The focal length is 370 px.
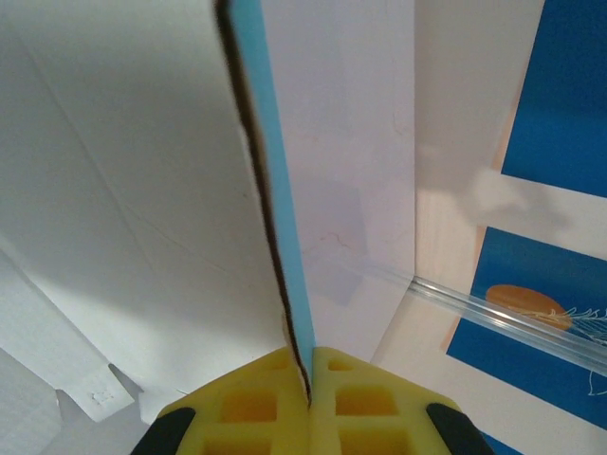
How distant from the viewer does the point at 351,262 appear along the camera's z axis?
19.99 inches

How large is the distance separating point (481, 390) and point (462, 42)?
65.6 centimetres

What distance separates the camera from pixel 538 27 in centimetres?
39.4

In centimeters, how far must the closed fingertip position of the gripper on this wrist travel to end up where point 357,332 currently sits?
56.8

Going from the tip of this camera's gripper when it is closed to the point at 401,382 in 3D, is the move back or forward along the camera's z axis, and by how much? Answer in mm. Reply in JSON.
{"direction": "back", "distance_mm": 22}

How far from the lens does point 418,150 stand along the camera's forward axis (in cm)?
60.4

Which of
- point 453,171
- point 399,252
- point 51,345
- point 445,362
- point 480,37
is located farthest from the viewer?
point 445,362

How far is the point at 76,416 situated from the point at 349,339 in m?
0.46

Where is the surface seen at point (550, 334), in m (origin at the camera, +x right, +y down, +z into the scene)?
(0.511, 0.222, 0.765)

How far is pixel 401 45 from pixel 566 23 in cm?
16.4

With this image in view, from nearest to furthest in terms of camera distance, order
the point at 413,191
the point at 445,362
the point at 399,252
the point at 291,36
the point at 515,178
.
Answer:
1. the point at 291,36
2. the point at 515,178
3. the point at 413,191
4. the point at 399,252
5. the point at 445,362

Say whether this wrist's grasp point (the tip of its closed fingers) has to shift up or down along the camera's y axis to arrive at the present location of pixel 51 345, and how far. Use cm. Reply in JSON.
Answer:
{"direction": "down", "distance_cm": 2.5}

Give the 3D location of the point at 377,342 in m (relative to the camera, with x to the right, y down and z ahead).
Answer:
(0.156, 0.245, 0.788)

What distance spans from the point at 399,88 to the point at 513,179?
23.6 centimetres

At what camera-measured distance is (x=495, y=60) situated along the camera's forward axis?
44.0 cm

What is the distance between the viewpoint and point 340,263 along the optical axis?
0.48 meters

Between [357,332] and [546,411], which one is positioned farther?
[546,411]

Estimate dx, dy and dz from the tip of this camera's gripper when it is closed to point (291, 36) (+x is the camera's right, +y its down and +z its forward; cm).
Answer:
(-1.1, -17.1, 17.2)

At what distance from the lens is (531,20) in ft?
1.29

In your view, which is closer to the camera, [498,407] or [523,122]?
[523,122]

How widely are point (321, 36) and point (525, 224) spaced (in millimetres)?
484

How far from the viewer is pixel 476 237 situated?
0.69 meters

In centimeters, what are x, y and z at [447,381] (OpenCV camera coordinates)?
(29.9, 32.3, 77.4)

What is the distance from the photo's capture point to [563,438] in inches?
26.71

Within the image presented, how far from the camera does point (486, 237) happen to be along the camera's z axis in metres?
0.67

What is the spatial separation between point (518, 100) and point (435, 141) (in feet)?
0.44

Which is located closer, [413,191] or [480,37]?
[480,37]
